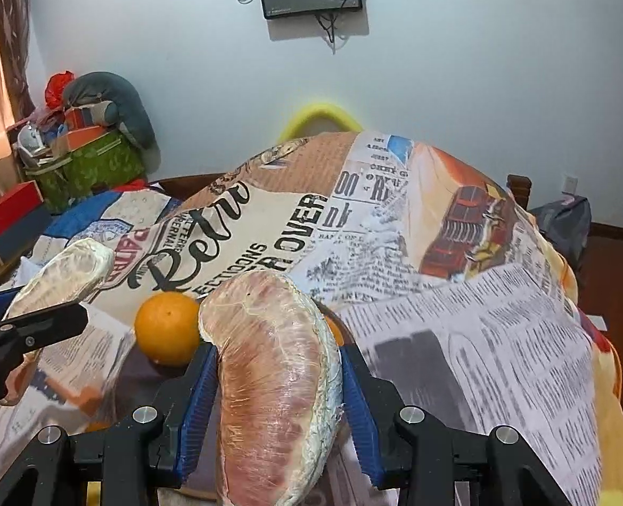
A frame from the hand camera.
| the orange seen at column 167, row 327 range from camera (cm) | 23.3 |
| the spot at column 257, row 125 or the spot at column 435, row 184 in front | spot at column 435, row 184 |
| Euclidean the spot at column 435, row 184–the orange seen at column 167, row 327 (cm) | 46.0 |
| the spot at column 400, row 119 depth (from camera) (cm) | 130.9 |
